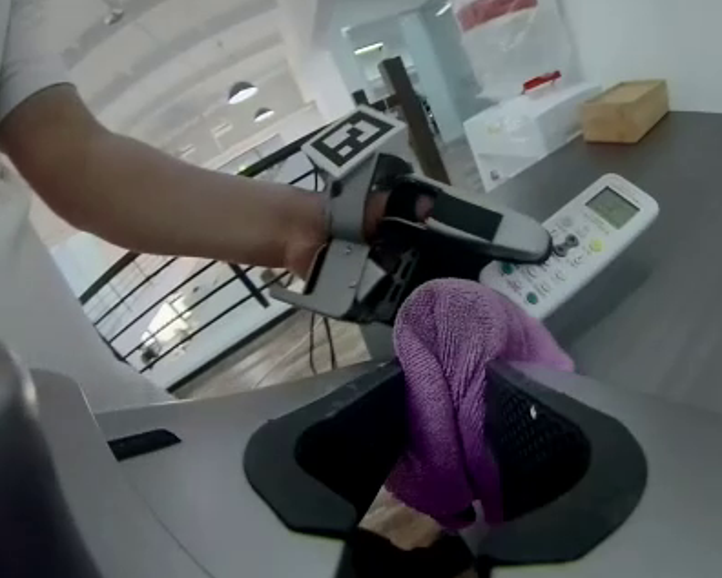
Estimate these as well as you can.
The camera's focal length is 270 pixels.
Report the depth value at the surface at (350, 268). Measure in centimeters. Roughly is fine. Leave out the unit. 18
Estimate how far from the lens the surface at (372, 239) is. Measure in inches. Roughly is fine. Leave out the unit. 7
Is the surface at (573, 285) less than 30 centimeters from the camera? Yes.
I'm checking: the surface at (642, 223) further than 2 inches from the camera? Yes.
